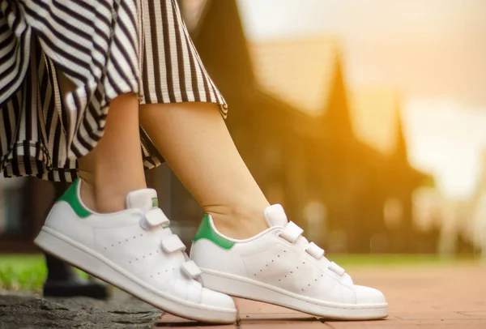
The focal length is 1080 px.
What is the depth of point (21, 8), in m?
1.230
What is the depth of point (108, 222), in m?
1.299
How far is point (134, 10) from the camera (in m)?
1.241
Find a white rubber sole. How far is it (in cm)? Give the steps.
Pixel: (126, 278)
Edge pixels: (37, 236), (233, 322)
Size in pixels = sqrt((233 - 37)**2 + (322 - 236)**2) = 214 px
True size ~ 25.7 cm
Distance from the camera = focal length * true size / size in pixels = 1080 * 25.7 / 214 = 129.7 cm
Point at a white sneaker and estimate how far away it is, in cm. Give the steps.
Pixel: (133, 254)
Edge pixels: (53, 208), (235, 314)
Size in pixels = sqrt((235 - 53)**2 + (314 - 208)**2) = 211 px
True size ~ 25.3 cm
Distance from the camera = focal length * true size / size in pixels = 1080 * 25.3 / 211 = 129.5 cm
